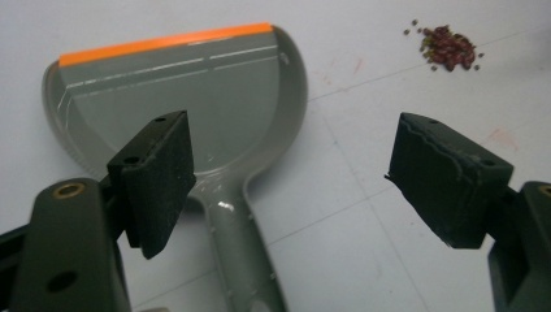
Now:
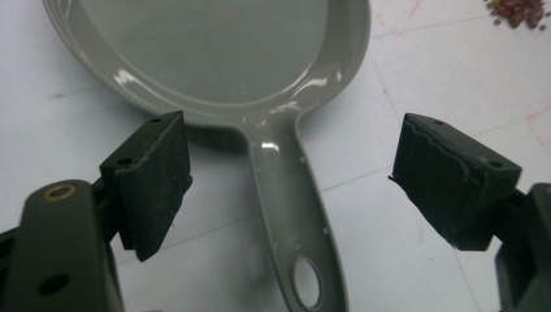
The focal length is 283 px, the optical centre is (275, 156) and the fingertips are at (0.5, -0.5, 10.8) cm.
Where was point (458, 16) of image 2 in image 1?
[397, 67]
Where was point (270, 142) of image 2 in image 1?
[227, 203]
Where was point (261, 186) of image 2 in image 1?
[217, 243]
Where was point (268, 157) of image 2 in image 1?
[225, 216]
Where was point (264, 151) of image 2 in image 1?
[222, 211]
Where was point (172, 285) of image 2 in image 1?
out of view
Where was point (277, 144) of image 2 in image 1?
[232, 204]
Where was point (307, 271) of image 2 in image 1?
out of view
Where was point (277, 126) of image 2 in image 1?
[232, 188]
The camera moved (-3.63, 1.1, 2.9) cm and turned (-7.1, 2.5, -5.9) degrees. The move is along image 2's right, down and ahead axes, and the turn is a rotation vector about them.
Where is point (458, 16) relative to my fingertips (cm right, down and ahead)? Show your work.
Same point in image 1: (397, 67)
Lens distortion: small
Without the rotation = (397, 67) rotated by (7.1, -2.5, 5.9) degrees = (398, 42)
Shift in x = 398 - 458 = -60 px
Pixels from centre = 398 - 275 = 123 px
Depth = (focal length * move right - pixels from centre * move ahead) / shift = (283 * (-3.63) - 123 * 2.9) / (-60) = (-1027.29 - 356.7) / (-60) = -1383.99 / (-60) = 23.1 cm
Right of the camera ≈ 15.0 cm
Down from the camera ≈ -11.6 cm
Offset = (right, down, depth) - fingertips = (15.0, -11.6, 23.1) - (0.5, -0.5, 10.8) = (14.5, -11.1, 12.3) cm
Between the fingers? no
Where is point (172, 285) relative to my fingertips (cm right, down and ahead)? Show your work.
Same point in image 1: out of view, so can't triangulate
Estimated depth ≈ 13.9 cm
Right of the camera = (x - centre x) * depth / focal length = (172 - 275) * 13.9 / 283 = -5.1 cm
Down from the camera = (y - centre y) * depth / focal length = (285 - 156) * 13.9 / 283 = 6.3 cm
Offset = (right, down, depth) - fingertips = (-5.1, 6.3, 13.9) - (0.5, -0.5, 10.8) = (-5.6, 6.8, 3.1) cm
Between the fingers? no
